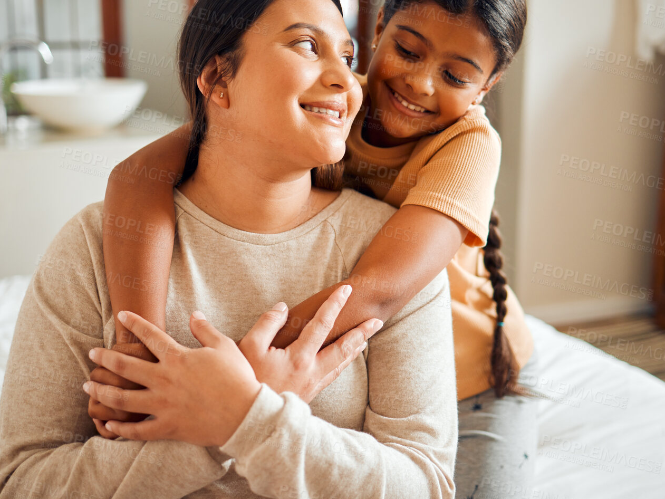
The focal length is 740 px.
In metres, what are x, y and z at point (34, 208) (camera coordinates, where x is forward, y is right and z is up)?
(2.88, -1.15, 0.16)

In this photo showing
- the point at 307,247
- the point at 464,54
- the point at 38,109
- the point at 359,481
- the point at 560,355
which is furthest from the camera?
the point at 38,109

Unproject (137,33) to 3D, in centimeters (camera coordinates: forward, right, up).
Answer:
(351, -92, 102)

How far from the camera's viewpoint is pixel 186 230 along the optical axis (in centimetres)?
108

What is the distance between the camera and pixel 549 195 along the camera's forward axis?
3287mm

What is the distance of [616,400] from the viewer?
5.50 ft

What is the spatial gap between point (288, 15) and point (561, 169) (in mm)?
2493

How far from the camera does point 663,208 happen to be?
333 centimetres

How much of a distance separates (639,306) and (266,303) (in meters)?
3.01

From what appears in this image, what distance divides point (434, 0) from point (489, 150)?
0.93 feet

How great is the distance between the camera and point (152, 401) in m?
0.88

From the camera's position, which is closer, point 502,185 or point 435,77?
point 435,77

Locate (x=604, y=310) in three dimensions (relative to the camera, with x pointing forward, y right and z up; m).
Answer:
(3.56, 1.31, -0.29)

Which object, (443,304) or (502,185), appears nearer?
(443,304)

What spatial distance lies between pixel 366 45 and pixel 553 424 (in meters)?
2.65

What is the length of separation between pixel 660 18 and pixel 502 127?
2.57ft

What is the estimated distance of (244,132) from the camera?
3.42 feet

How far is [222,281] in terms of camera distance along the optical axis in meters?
1.04

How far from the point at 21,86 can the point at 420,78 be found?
246 cm

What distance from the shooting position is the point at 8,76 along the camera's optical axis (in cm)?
344

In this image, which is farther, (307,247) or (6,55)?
(6,55)

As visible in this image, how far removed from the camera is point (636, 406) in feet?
5.38

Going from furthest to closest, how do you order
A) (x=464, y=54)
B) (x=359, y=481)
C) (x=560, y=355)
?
(x=560, y=355)
(x=464, y=54)
(x=359, y=481)
